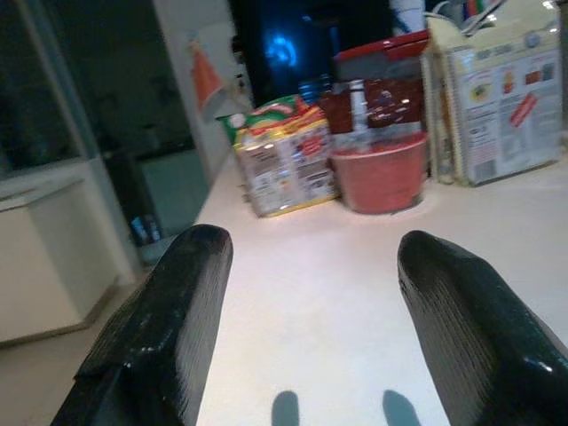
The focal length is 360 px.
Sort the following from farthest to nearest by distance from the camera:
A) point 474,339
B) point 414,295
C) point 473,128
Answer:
point 473,128, point 414,295, point 474,339

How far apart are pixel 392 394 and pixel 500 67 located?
421 millimetres

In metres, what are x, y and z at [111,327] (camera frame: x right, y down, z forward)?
(-0.031, 0.020, 0.063)

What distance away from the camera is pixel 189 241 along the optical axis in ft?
0.284

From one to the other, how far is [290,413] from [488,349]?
0.589 ft

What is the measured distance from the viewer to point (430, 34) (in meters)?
0.459

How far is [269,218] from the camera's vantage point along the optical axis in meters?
0.559

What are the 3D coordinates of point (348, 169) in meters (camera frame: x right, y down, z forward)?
(0.078, -0.056, 0.466)

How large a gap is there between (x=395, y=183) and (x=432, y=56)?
0.580 feet

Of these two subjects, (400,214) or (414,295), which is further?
(400,214)

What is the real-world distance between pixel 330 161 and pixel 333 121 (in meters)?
0.064

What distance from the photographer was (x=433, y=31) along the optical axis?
456mm

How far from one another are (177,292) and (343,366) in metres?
0.197

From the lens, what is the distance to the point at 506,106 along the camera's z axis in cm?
45.6

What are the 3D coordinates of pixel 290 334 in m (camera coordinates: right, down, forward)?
(0.002, 0.095, 0.280)

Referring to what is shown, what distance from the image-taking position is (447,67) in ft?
1.481

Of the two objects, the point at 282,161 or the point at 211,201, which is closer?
the point at 282,161

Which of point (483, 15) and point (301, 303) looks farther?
point (483, 15)

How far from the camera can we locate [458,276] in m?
0.074

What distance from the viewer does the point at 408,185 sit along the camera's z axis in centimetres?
45.5

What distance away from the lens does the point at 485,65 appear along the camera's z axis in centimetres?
43.9

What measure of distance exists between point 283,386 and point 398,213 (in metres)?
0.296

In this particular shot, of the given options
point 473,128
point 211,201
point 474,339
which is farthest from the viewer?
point 211,201
